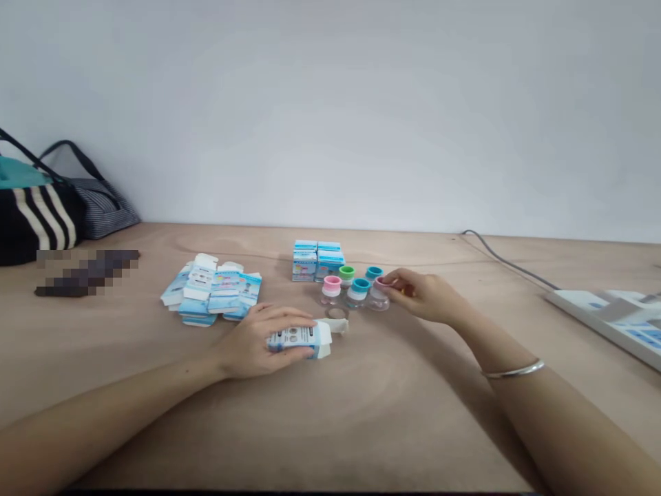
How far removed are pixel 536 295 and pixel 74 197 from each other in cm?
98.6

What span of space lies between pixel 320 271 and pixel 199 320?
0.728 feet

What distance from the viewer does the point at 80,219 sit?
427 mm

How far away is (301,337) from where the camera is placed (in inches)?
10.63

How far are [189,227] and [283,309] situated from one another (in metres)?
0.528

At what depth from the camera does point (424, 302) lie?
296 mm

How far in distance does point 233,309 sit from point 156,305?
0.521ft

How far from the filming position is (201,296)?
1.019 ft

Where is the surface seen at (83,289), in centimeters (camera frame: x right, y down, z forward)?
(-46.7, 10.4, 36.2)

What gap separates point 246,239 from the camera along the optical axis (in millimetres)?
564

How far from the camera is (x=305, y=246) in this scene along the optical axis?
429 millimetres

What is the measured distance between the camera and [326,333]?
0.934 feet

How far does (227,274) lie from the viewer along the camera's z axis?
1.227 ft

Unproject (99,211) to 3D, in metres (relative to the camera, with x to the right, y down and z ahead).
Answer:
(-0.543, -0.115, 0.449)

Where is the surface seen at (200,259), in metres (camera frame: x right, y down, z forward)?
(-0.237, 0.029, 0.376)

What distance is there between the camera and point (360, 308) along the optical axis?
0.382m

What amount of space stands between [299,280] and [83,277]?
410 millimetres
